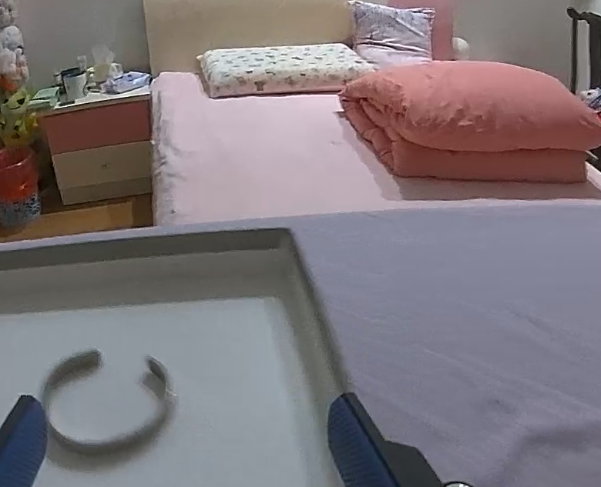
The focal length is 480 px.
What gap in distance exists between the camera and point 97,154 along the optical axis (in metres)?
1.778

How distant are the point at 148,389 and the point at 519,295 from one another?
9.81 inches

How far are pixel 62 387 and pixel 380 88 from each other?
3.888 ft

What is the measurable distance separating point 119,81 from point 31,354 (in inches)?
70.81

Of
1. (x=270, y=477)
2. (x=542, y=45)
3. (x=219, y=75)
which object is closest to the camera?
(x=270, y=477)

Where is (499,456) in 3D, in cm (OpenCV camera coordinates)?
(10.2, 9.7, 19.8)

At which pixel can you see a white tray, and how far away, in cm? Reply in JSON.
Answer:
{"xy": [66, 258], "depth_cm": 27.0}

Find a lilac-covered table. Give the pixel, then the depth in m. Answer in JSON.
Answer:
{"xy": [536, 336], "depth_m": 0.271}

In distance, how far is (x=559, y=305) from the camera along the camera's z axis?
0.981 feet

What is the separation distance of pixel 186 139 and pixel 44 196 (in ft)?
3.277

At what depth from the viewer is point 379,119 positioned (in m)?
1.297

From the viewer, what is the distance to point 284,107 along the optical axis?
61.68 inches

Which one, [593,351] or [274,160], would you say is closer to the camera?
[593,351]

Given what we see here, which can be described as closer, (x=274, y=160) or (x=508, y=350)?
(x=508, y=350)

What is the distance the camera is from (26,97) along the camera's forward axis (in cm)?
171.5

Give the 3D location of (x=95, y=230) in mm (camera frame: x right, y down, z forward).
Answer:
(-787, -59, 1710)

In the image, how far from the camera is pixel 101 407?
206 millimetres

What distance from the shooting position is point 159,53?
1.881 m

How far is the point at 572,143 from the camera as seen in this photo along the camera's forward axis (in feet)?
3.766
